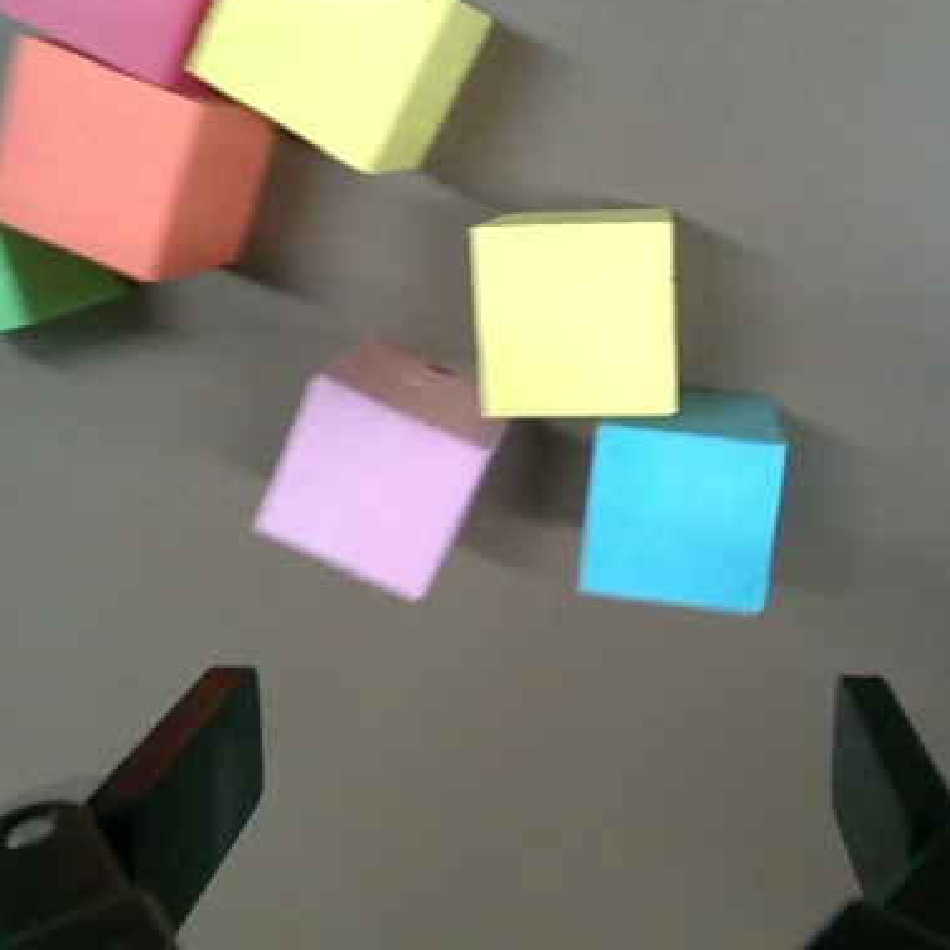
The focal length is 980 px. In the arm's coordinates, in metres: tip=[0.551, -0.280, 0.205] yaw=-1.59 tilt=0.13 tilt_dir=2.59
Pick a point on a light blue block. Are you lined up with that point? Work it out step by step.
Light blue block: at (684, 502)
Where the gripper would land: (608, 457)
Offset right in the image ≈ 0.024 m
Offset up in the image ≈ -0.016 m
Image right, in the arm's axes = (cos(yaw), sin(yaw)) = (cos(-1.59), sin(-1.59)) = (-0.019, -1.000)
Image up, in the arm's axes = (-sin(yaw), cos(yaw)) = (1.000, -0.019)
Move = offset right × image right + offset up × image up = 0.024 × (-0.019, -1.000) + (-0.016) × (1.000, -0.019) = (-0.016, -0.024) m
Target = tip + move = (0.551, -0.280) + (-0.016, -0.024) = (0.535, -0.304) m
Distance to move = √((-0.016)² + (-0.024)²) = 0.029 m
Lined up (within 0.02 m)? 0.029 ≥ 0.02, so no
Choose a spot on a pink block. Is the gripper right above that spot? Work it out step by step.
Pink block: at (391, 444)
Where the gripper would land: (608, 457)
Offset right in the image ≈ -0.069 m
Offset up in the image ≈ 0.005 m
Image right, in the arm's axes = (cos(yaw), sin(yaw)) = (cos(-1.59), sin(-1.59)) = (-0.019, -1.000)
Image up, in the arm's axes = (-sin(yaw), cos(yaw)) = (1.000, -0.019)
Move = offset right × image right + offset up × image up = -0.069 × (-0.019, -1.000) + 0.005 × (1.000, -0.019) = (0.006, 0.069) m
Target = tip + move = (0.551, -0.280) + (0.006, 0.069) = (0.557, -0.211) m
Distance to move = √(0.006² + 0.069²) = 0.069 m
Lined up (within 0.02 m)? 0.069 ≥ 0.02, so no
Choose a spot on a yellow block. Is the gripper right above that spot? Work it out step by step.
Yellow block: at (326, 36)
Where the gripper would land: (608, 457)
Offset right in the image ≈ -0.082 m
Offset up in the image ≈ 0.130 m
Image right, in the arm's axes = (cos(yaw), sin(yaw)) = (cos(-1.59), sin(-1.59)) = (-0.019, -1.000)
Image up, in the arm's axes = (-sin(yaw), cos(yaw)) = (1.000, -0.019)
Move = offset right × image right + offset up × image up = -0.082 × (-0.019, -1.000) + 0.130 × (1.000, -0.019) = (0.132, 0.080) m
Target = tip + move = (0.551, -0.280) + (0.132, 0.080) = (0.683, -0.200) m
Distance to move = √(0.132² + 0.080²) = 0.154 m
Lined up (within 0.02 m)? 0.154 ≥ 0.02, so no
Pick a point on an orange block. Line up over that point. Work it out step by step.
Orange block: at (134, 175)
Where the gripper would land: (608, 457)
Offset right in the image ≈ -0.145 m
Offset up in the image ≈ 0.091 m
Image right, in the arm's axes = (cos(yaw), sin(yaw)) = (cos(-1.59), sin(-1.59)) = (-0.019, -1.000)
Image up, in the arm's axes = (-sin(yaw), cos(yaw)) = (1.000, -0.019)
Move = offset right × image right + offset up × image up = -0.145 × (-0.019, -1.000) + 0.091 × (1.000, -0.019) = (0.094, 0.143) m
Target = tip + move = (0.551, -0.280) + (0.094, 0.143) = (0.645, -0.137) m
Distance to move = √(0.094² + 0.143²) = 0.171 m
Lined up already (within 0.02 m)? 0.171 ≥ 0.02, so no
